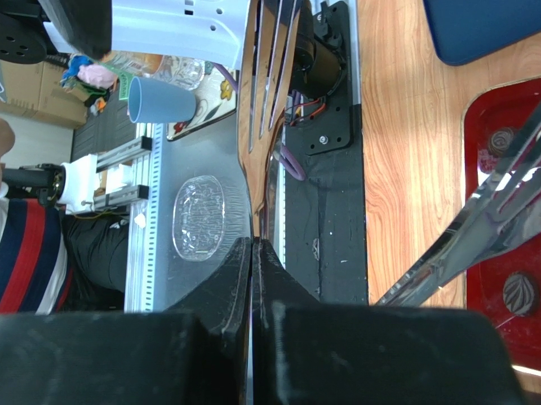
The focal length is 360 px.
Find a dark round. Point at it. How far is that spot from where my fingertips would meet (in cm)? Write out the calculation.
Where the fingertips would meet: pixel (249, 243), depth ≈ 14.9 cm
Dark round: pixel (520, 292), depth ≈ 29.6 cm
Ahead = object depth - fingertip depth = 29.6 - 14.9 = 14.7 cm
Right of the fingertips ≈ 22.2 cm
Down from the fingertips ≈ 5.8 cm
Total distance = √(ahead² + right² + down²) = √(14.7² + 22.2² + 5.8²) = 27.3 cm
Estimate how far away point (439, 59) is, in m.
0.38
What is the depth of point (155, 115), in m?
0.64
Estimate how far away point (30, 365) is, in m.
0.03
